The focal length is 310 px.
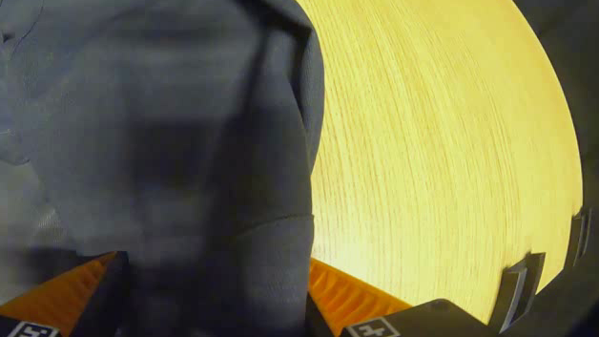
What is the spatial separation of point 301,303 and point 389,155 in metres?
0.113

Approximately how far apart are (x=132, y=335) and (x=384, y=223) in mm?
153

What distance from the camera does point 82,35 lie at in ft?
0.449

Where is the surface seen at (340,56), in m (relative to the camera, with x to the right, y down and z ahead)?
(0.031, -0.082, 0.194)

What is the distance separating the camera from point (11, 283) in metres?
0.102

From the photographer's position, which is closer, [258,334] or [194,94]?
[258,334]

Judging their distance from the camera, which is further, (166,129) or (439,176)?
(439,176)

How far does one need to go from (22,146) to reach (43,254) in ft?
0.232

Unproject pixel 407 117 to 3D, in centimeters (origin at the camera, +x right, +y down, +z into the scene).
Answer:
(7.5, -3.5, 19.7)

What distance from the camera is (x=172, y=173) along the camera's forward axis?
0.478 ft

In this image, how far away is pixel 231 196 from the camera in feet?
0.485

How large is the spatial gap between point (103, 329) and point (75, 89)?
0.143 metres

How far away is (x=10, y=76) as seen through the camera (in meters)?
0.114

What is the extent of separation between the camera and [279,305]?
0.109 meters

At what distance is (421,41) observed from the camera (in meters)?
0.222

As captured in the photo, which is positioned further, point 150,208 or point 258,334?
point 150,208

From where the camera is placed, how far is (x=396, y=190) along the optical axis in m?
0.183

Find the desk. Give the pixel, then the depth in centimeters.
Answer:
[438,93], 21.1 centimeters
